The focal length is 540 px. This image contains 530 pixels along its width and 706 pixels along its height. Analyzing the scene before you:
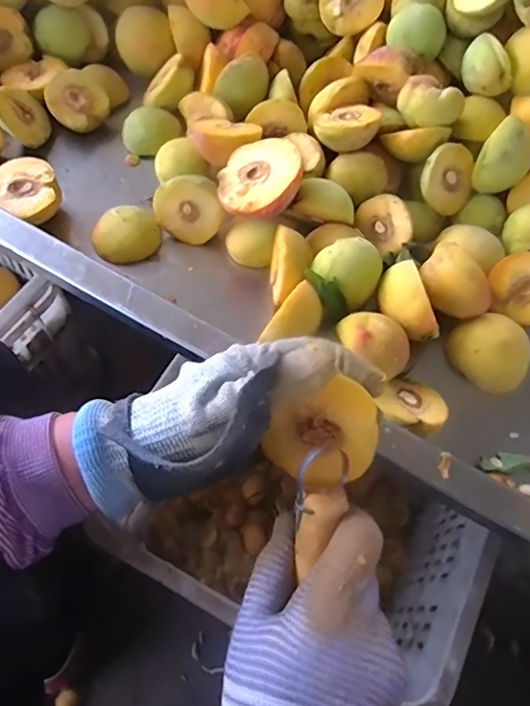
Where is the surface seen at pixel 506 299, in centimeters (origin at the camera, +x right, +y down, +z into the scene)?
(20.3, -4.5, 45.2)

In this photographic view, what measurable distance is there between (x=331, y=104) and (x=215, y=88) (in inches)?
4.46

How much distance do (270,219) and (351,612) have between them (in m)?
0.314

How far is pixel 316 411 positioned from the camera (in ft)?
0.973

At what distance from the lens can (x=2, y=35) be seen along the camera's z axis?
1.863ft

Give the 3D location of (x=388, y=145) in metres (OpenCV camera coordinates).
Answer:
(0.113, -0.190, 0.493)

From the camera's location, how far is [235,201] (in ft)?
1.446

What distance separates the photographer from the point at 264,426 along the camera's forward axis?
0.277m

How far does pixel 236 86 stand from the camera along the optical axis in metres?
0.516

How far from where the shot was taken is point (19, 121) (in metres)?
0.533

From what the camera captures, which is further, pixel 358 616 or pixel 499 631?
pixel 499 631

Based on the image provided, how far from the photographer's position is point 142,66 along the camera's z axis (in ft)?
1.887

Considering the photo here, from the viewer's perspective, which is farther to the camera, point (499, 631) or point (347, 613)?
point (499, 631)

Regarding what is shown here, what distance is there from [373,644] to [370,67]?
0.467 m

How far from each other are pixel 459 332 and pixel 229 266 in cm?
21.0

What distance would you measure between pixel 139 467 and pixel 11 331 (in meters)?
0.410

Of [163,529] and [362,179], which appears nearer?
[362,179]

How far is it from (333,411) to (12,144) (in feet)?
1.490

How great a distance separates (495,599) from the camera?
2.366 feet

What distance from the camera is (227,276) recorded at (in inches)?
19.89

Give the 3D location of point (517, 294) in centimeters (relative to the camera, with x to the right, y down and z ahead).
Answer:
(21.2, -4.9, 45.1)

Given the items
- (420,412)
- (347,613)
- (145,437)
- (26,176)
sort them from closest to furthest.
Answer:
1. (347,613)
2. (145,437)
3. (420,412)
4. (26,176)

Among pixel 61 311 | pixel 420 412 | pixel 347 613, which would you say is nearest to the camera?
pixel 347 613
